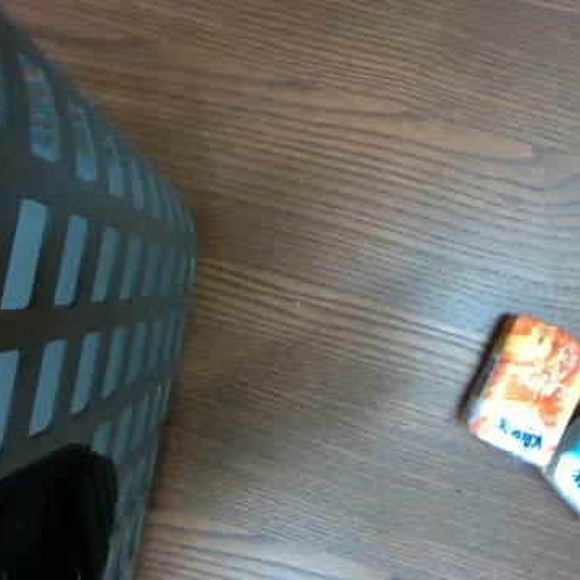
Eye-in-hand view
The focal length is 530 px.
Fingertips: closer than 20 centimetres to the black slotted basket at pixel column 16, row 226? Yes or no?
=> Yes
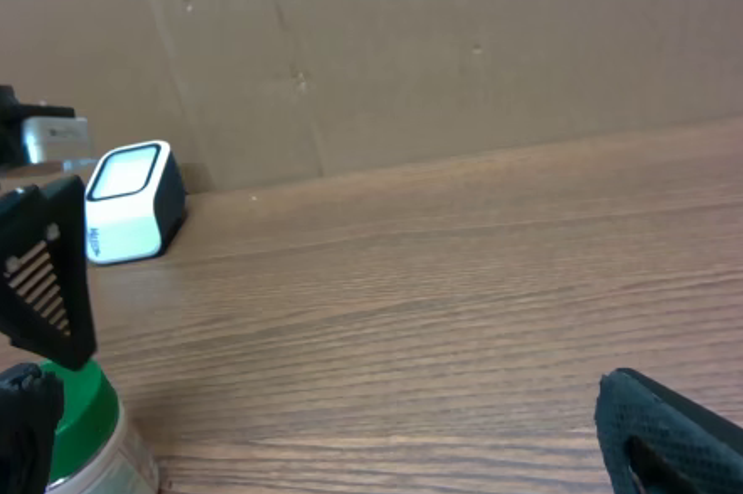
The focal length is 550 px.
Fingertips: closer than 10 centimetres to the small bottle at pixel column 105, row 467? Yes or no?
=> No
